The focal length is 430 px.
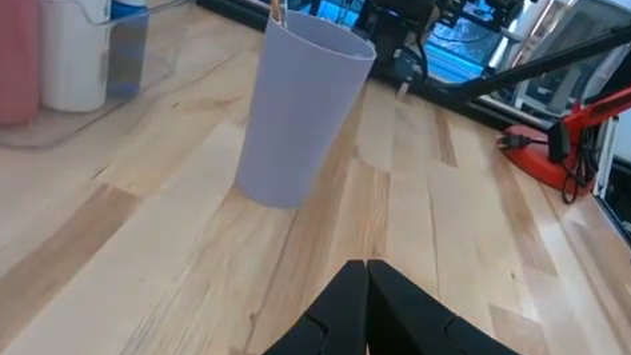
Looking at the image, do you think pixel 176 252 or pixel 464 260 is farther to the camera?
pixel 464 260

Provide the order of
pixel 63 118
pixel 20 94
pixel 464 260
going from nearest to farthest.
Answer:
pixel 20 94, pixel 63 118, pixel 464 260

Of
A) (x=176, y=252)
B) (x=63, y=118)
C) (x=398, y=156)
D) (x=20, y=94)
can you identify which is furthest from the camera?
(x=398, y=156)

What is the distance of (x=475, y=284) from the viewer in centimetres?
34.2

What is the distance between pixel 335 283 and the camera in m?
0.088

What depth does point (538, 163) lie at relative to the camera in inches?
22.85

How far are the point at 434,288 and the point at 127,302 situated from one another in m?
0.212

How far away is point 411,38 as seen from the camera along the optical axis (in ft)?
2.278

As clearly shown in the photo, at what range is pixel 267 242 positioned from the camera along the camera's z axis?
0.998 ft

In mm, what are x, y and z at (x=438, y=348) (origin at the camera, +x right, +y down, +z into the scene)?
(18, 25, 62)

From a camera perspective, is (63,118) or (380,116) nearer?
(63,118)

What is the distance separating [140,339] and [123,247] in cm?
6.4

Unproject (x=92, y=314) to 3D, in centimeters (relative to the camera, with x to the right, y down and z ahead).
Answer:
(-11.2, 6.9, 21.8)

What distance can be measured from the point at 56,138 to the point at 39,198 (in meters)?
0.065

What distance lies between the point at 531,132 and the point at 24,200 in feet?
2.080

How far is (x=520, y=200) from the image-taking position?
1.677ft

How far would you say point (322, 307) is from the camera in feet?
0.250

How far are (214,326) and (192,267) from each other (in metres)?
0.044

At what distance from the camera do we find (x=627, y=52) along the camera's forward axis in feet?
2.057

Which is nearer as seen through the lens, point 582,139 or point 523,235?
point 523,235

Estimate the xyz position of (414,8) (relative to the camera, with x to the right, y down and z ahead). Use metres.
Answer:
(0.148, -0.251, 0.648)

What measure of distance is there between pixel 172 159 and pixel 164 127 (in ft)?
0.156

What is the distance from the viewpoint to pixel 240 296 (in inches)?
10.15
